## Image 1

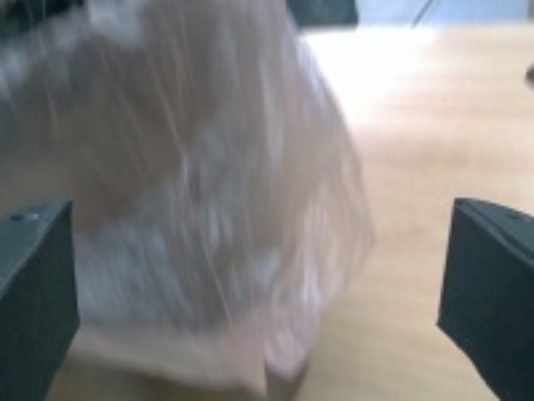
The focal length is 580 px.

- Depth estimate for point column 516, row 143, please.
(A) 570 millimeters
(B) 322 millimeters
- (B) 322 millimeters
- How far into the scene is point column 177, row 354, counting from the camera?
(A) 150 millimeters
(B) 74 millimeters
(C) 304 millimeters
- (A) 150 millimeters
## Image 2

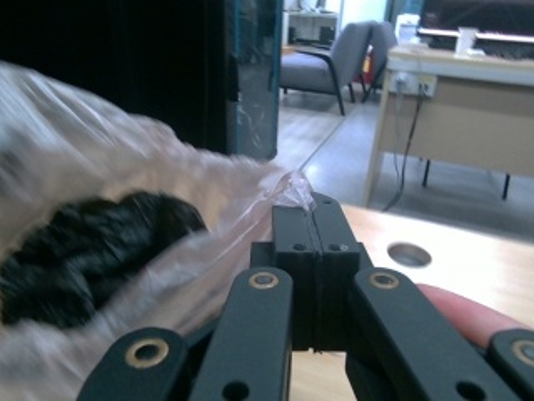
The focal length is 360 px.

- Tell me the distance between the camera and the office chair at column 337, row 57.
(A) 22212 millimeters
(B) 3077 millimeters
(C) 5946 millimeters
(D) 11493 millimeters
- (B) 3077 millimeters
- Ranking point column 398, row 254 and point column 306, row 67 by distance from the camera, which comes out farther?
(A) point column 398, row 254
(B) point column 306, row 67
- (B) point column 306, row 67
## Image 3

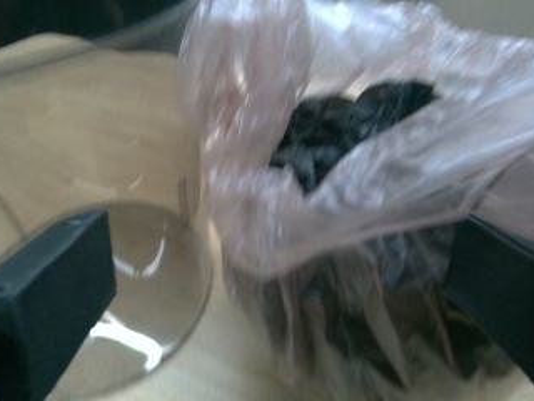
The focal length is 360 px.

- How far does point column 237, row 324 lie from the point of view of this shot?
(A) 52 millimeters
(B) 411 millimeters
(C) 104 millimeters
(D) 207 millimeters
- (D) 207 millimeters
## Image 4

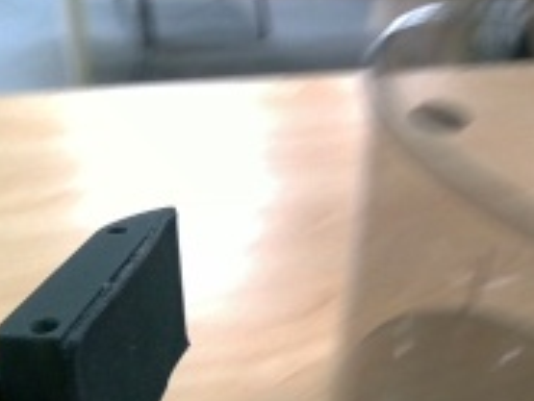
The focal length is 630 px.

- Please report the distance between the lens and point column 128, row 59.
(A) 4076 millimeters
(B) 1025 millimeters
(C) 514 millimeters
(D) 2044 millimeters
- (D) 2044 millimeters
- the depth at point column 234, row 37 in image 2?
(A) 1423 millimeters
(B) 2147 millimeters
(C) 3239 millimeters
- (A) 1423 millimeters
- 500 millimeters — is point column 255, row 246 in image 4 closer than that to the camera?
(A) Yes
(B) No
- (A) Yes
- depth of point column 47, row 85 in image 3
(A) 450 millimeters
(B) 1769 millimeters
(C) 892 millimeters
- (A) 450 millimeters
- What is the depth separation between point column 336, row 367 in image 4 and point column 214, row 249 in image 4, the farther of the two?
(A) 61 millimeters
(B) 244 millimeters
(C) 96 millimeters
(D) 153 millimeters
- (A) 61 millimeters
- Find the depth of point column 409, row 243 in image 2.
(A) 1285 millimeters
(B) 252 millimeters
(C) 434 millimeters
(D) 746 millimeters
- (C) 434 millimeters
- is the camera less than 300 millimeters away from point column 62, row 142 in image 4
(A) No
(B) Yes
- (A) No
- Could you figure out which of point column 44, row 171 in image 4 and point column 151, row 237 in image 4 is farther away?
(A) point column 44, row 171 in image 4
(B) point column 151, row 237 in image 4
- (A) point column 44, row 171 in image 4
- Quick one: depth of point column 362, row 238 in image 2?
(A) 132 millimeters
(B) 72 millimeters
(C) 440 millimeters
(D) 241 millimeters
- (C) 440 millimeters
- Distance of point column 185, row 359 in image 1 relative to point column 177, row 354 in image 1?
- 3 millimeters
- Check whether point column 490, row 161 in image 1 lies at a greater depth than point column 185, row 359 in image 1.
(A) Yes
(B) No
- (A) Yes
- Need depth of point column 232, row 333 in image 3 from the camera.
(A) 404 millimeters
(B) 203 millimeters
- (B) 203 millimeters
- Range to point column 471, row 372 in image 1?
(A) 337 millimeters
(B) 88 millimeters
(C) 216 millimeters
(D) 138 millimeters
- (C) 216 millimeters
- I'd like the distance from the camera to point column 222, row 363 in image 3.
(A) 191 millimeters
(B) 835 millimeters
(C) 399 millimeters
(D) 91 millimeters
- (A) 191 millimeters
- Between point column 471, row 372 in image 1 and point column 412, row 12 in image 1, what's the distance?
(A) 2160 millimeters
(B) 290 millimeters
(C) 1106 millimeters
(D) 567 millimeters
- (A) 2160 millimeters
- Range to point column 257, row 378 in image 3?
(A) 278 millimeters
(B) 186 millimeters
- (B) 186 millimeters
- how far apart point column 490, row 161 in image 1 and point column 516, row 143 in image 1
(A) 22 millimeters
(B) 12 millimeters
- (A) 22 millimeters
